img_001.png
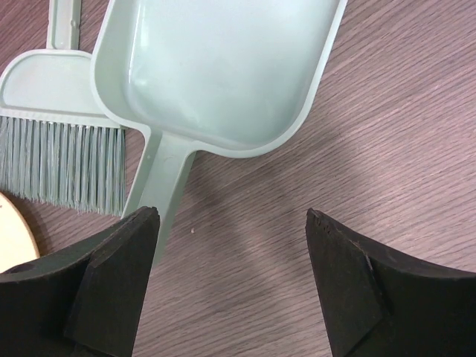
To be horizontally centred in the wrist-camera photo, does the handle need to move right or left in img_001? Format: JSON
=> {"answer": "right"}
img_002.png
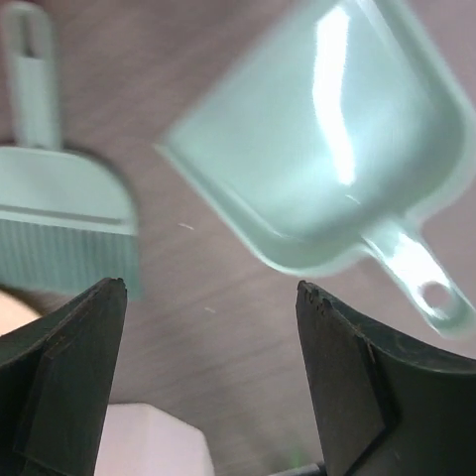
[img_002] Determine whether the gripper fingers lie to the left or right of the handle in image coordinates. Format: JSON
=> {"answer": "right"}
